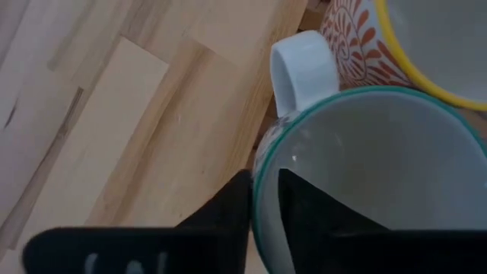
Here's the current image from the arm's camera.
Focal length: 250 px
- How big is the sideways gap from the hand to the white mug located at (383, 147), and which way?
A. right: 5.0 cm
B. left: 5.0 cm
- A
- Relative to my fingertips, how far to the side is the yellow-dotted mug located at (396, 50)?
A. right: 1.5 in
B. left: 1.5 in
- A
